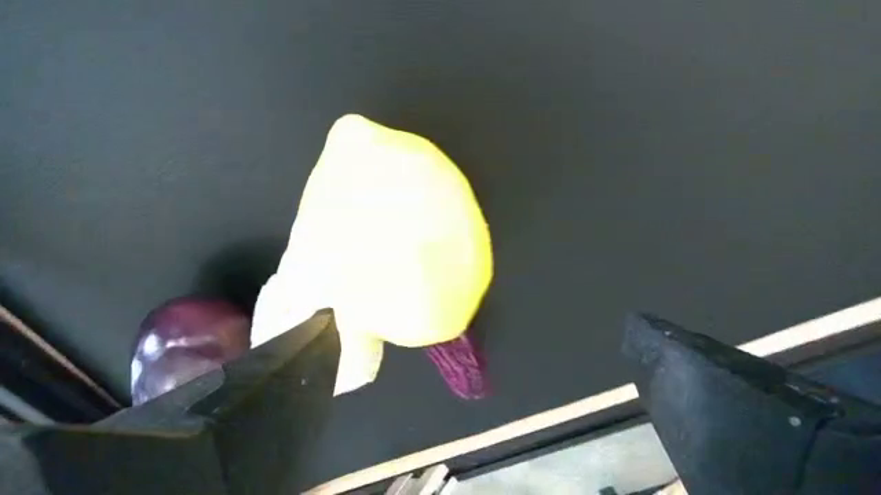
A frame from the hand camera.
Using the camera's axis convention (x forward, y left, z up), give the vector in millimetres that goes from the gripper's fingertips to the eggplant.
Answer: [35, 94, -11]
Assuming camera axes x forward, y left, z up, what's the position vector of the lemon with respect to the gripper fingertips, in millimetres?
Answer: [7, 23, 18]
